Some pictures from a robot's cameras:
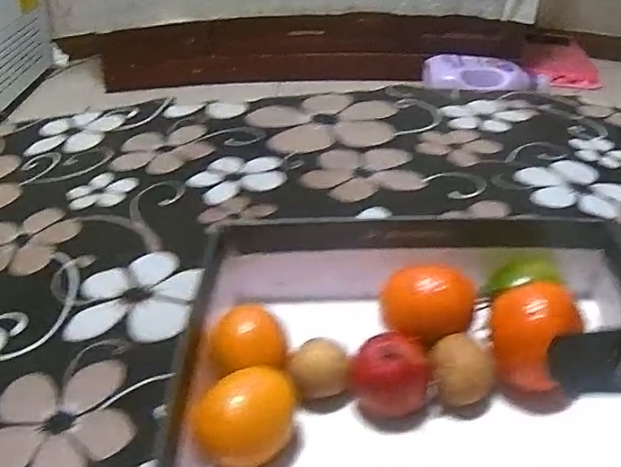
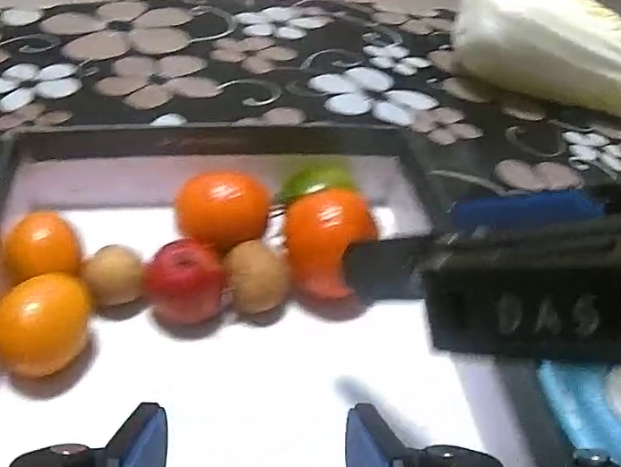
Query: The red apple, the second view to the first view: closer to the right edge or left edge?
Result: Right edge
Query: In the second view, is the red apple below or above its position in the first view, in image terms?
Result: Above
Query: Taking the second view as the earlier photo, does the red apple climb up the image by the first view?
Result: No
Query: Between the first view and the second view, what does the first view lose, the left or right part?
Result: Right
